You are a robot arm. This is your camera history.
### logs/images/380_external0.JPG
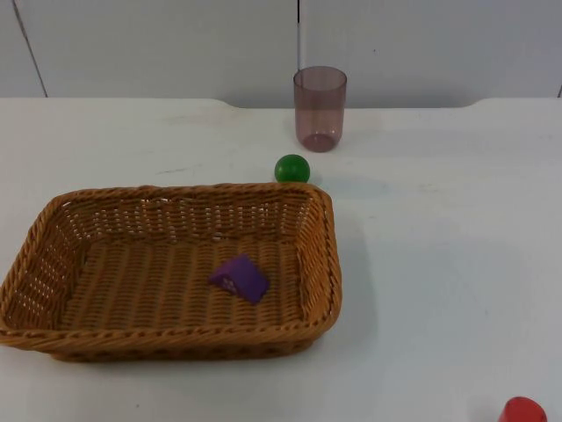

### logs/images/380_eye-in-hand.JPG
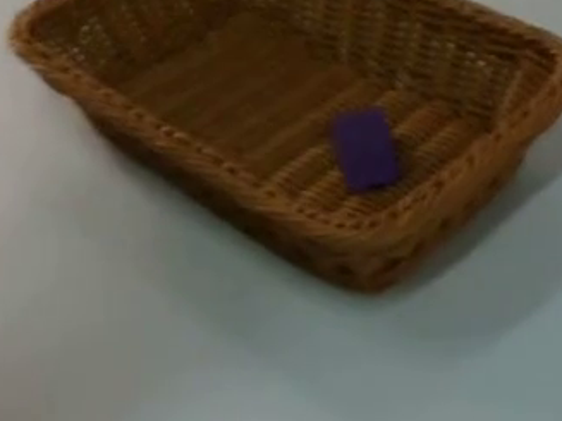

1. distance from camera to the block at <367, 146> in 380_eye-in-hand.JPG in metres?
0.573 m
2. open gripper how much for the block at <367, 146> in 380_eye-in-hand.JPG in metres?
0.032 m
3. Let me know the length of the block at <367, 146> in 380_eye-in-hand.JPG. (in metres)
0.047 m
